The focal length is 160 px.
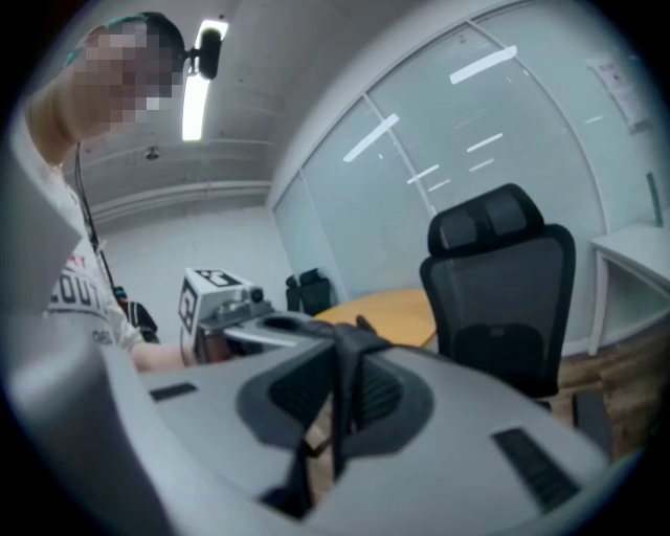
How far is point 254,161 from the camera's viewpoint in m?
2.518

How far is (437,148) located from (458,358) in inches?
44.70

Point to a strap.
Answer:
(340, 403)

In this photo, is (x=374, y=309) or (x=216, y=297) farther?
(x=374, y=309)

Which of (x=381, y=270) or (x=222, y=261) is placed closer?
(x=381, y=270)

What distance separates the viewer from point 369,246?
134.6cm

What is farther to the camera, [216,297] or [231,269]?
[231,269]

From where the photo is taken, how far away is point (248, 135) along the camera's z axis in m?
1.971

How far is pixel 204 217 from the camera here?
203.5cm

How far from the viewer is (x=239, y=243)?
7.433 feet

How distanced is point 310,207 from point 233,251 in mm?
1432

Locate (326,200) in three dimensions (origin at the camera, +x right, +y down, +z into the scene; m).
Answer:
(-0.112, -0.659, 1.574)

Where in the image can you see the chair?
(504,293)

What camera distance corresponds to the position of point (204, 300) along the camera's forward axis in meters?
0.127

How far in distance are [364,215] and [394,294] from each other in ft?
2.286

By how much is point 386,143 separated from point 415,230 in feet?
2.232

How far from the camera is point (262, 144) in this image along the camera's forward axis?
227.7 cm

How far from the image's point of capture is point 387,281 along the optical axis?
1.293 metres

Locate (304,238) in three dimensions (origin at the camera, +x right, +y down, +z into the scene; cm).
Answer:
(-43.0, -33.8, 203.7)
